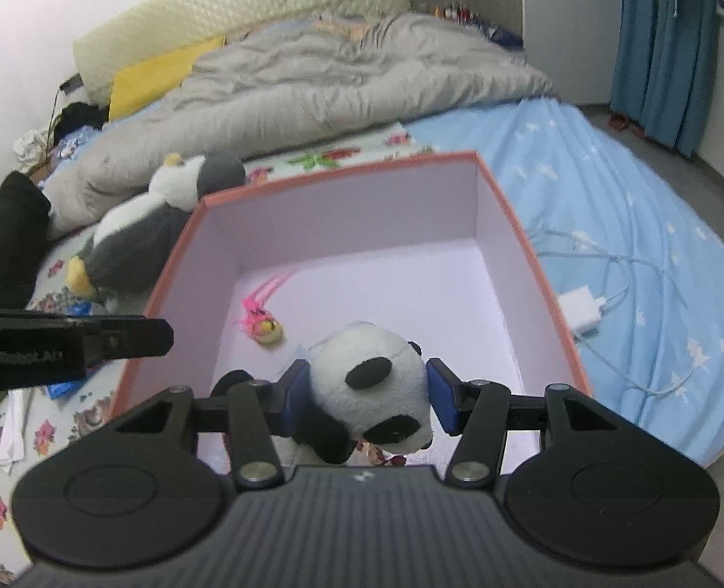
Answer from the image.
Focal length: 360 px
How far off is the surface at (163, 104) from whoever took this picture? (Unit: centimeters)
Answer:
I'd estimate 100.4 cm.
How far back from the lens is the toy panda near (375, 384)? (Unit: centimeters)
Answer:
Roughly 12.2 cm from the viewpoint.
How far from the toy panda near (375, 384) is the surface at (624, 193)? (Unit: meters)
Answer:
About 0.519 m, straight-line.
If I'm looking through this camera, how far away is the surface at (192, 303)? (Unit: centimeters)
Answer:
Depth: 33.8 cm.
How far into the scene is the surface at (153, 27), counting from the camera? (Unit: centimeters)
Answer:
About 122.0 cm from the camera.
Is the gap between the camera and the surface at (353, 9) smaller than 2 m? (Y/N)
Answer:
Y
